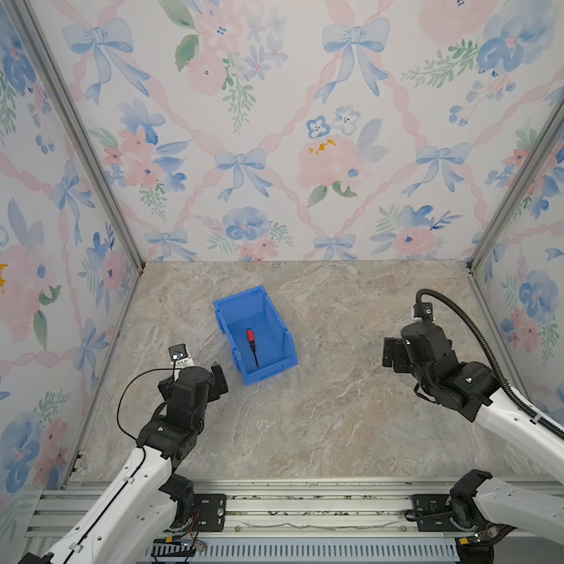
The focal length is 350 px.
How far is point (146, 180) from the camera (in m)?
1.01
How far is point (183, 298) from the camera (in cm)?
113.2
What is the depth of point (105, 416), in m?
0.90
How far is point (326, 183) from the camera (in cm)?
102.7
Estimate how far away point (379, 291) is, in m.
1.15
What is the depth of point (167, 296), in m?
1.14
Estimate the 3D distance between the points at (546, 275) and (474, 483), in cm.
58.8
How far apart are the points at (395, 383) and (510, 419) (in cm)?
46.2
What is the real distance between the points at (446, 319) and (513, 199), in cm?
39.5
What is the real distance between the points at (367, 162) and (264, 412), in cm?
73.1
